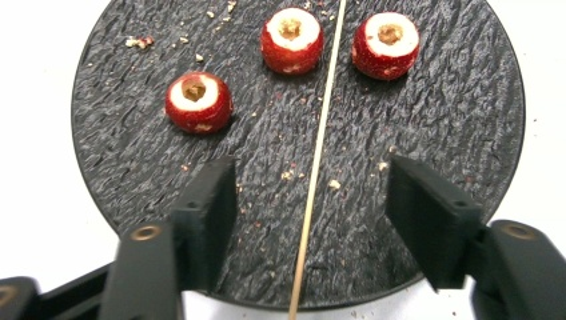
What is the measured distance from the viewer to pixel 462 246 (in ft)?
0.224

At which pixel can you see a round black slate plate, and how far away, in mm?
[433, 112], 138 mm

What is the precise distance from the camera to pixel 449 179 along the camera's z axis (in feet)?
0.406

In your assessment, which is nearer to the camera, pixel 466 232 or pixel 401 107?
pixel 466 232

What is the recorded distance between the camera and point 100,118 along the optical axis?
13.3 centimetres

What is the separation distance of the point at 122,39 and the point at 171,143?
0.209 ft

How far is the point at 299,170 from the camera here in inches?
5.27

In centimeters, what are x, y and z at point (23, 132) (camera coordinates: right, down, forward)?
(-14.0, -1.5, 15.4)

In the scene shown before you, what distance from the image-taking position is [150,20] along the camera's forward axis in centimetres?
15.4

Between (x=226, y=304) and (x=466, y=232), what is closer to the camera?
(x=466, y=232)

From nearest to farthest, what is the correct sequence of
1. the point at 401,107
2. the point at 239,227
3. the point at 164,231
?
1. the point at 164,231
2. the point at 239,227
3. the point at 401,107

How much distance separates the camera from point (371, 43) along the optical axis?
13.3cm

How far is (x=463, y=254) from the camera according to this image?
69 millimetres

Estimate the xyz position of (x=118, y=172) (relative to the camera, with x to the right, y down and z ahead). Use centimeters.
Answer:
(-7.2, 0.5, 12.5)

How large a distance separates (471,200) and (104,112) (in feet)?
0.486

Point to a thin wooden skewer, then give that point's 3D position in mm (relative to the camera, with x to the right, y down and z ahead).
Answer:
[314, 180], at (14, 9, 132)

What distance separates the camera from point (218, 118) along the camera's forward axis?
0.130 m

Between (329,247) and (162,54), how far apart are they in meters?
0.127

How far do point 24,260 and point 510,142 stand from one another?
22.5cm
